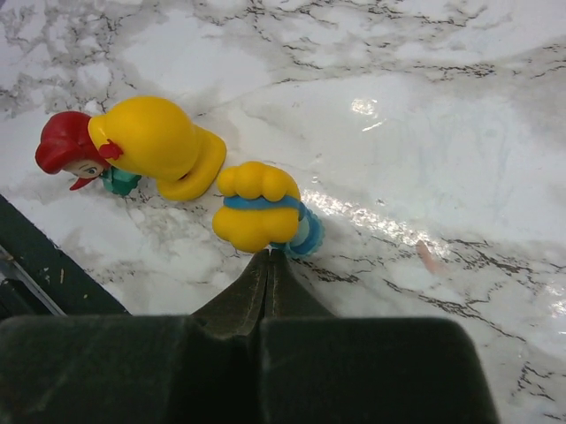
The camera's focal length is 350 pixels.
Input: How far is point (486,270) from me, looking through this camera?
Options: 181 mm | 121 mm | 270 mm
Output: 121 mm
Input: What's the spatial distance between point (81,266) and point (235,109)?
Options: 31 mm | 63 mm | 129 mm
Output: 129 mm
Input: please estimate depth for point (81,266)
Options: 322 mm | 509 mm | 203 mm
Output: 203 mm
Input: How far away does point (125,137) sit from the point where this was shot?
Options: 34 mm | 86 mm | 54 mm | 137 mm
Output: 137 mm
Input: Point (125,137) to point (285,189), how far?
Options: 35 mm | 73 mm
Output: 73 mm
